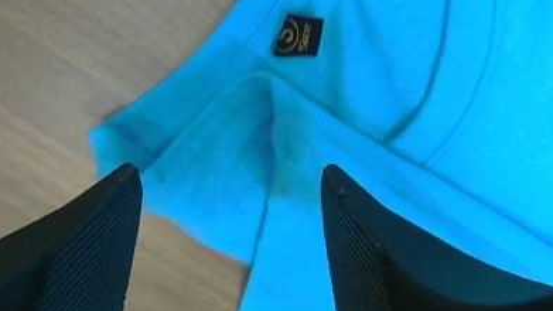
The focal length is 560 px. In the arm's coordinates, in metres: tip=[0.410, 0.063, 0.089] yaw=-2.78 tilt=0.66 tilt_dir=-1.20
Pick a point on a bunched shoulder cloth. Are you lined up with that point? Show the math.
Bunched shoulder cloth: at (262, 136)
Spot straight below the gripper: (237, 120)
Error right in the image ≈ 0.009 m
Error up in the image ≈ -0.007 m
Image right, in the arm's axes = (cos(yaw), sin(yaw)) = (cos(-2.78), sin(-2.78)) = (-0.935, -0.354)
Image up, in the arm's axes = (-sin(yaw), cos(yaw)) = (0.354, -0.935)
Move = error right × image right + error up × image up = 0.009 × (-0.935, -0.354) + (-0.007) × (0.354, -0.935) = (-0.011, 0.003) m
Target = tip + move = (0.410, 0.063) + (-0.011, 0.003) = (0.399, 0.066) m
Distance to move = √((-0.011)² + 0.003²) = 0.011 m
Lined up (within 0.02 m)? 0.011 < 0.02, so yes
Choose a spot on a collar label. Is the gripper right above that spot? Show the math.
Collar label: at (297, 36)
Spot straight below the gripper: (237, 120)
Error right in the image ≈ 0.023 m
Error up in the image ≈ 0.033 m
Image right, in the arm's axes = (cos(yaw), sin(yaw)) = (cos(-2.78), sin(-2.78)) = (-0.935, -0.354)
Image up, in the arm's axes = (-sin(yaw), cos(yaw)) = (0.354, -0.935)
Move = error right × image right + error up × image up = 0.023 × (-0.935, -0.354) + 0.033 × (0.354, -0.935) = (-0.010, -0.039) m
Target = tip + move = (0.410, 0.063) + (-0.010, -0.039) = (0.400, 0.024) m
Distance to move = √((-0.010)² + (-0.039)²) = 0.040 m
Lined up (within 0.02 m)? 0.040 ≥ 0.02, so no
